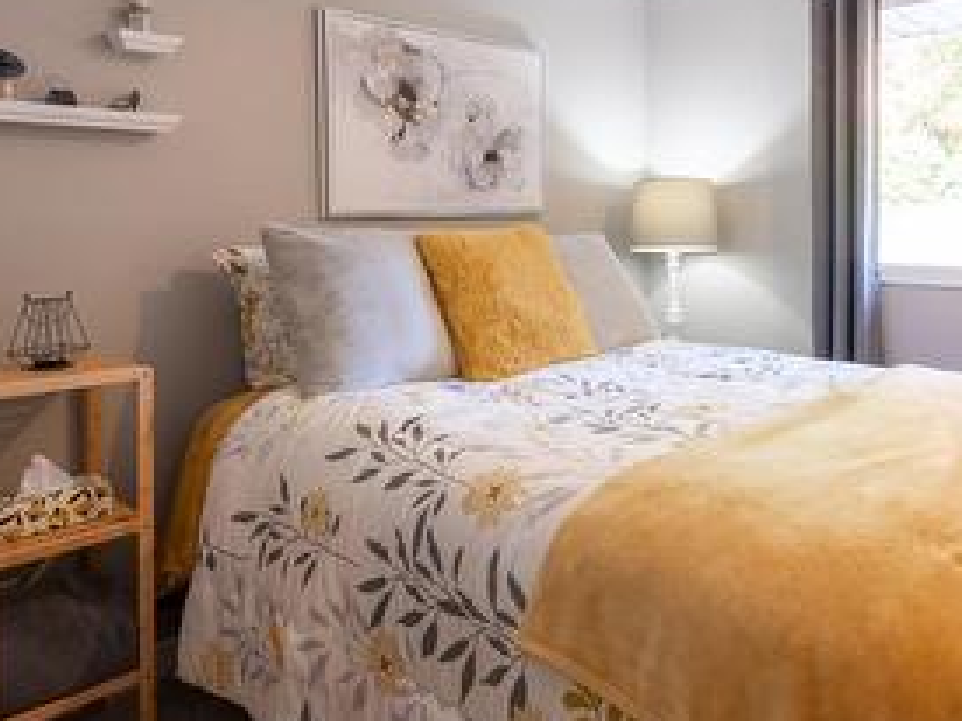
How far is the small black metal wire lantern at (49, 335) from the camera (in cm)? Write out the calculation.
Endpoints: (10, 340), (90, 340)
Physical size ≈ 19.7 cm
Apparent size = 90 - 10 = 80 px
Focal length ≈ 840 px
Depth = focal length · physical size / apparent size = 840 · 19.7 / 80 = 206.8 cm
